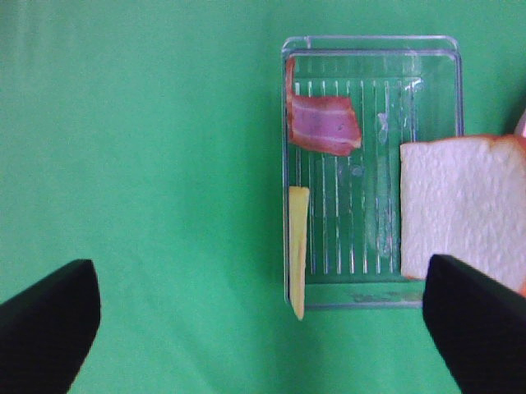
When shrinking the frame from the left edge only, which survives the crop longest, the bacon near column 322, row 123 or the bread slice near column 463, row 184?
the bread slice
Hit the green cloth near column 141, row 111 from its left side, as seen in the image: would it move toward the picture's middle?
yes
